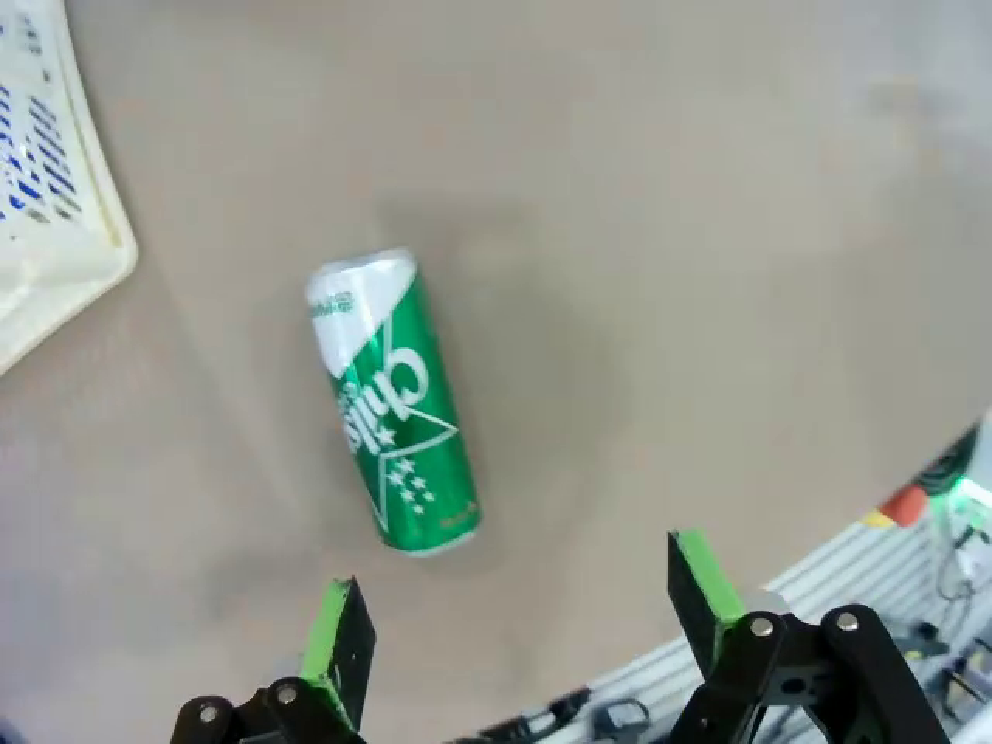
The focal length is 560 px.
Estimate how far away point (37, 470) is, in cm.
24.4
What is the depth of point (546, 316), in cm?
27.8
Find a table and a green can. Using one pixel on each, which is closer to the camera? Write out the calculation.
Table: pixel (699, 279), depth ≈ 28.8 cm
Green can: pixel (391, 402), depth ≈ 22.6 cm
Compare the depths: 22.6 < 28.8
Closer: green can
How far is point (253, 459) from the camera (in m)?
0.266
